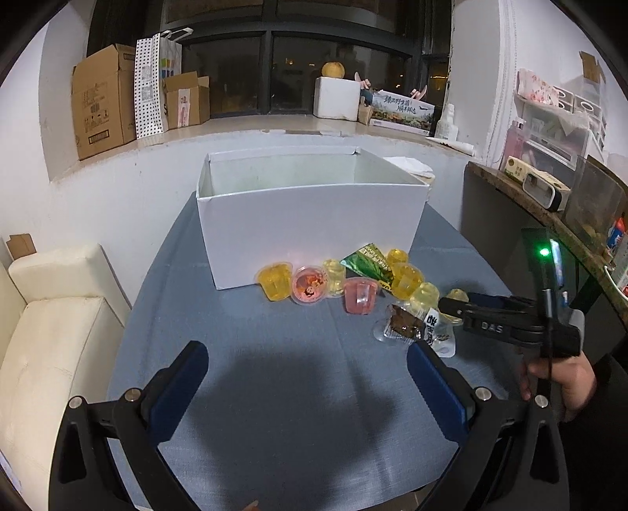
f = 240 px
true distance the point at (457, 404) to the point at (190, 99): 97.3 cm.
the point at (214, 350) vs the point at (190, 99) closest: The point at (214, 350).
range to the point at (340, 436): 16.4 cm.
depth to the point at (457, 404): 6.1 cm.
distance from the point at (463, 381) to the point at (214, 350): 21.6 cm.
